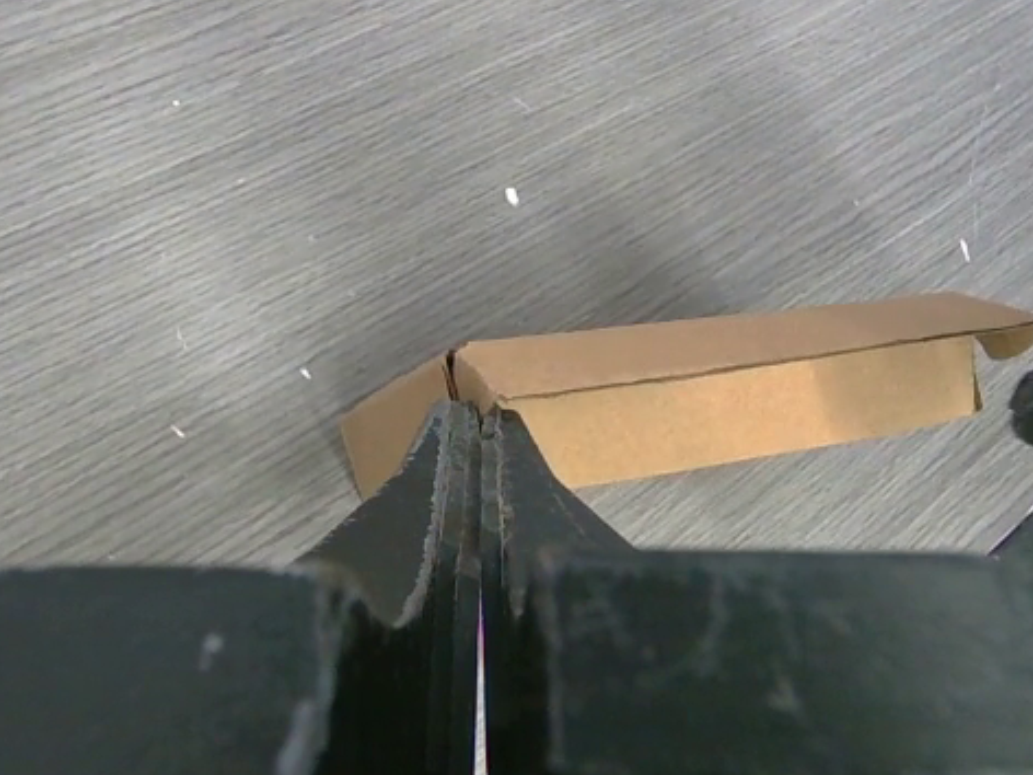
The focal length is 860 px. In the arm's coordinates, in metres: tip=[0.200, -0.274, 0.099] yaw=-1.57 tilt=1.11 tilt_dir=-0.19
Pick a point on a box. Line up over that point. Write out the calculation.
Box: at (622, 403)
Spot straight below the gripper: (371, 454)
Error right in the image ≈ 0.025 m
Error up in the image ≈ 0.005 m
Image right, in the arm's axes = (cos(yaw), sin(yaw)) = (cos(-1.57), sin(-1.57)) = (0.001, -1.000)
Image up, in the arm's axes = (-sin(yaw), cos(yaw)) = (1.000, 0.001)
Move = error right · image right + error up · image up = 0.025 · (0.001, -1.000) + 0.005 · (1.000, 0.001) = (0.005, -0.025) m
Goal = tip + move = (0.200, -0.274) + (0.005, -0.025) = (0.205, -0.299) m
Length of the move = √(0.005² + (-0.025)²) = 0.025 m
Already lined up (within 0.02 m)? 0.025 ≥ 0.02, so no
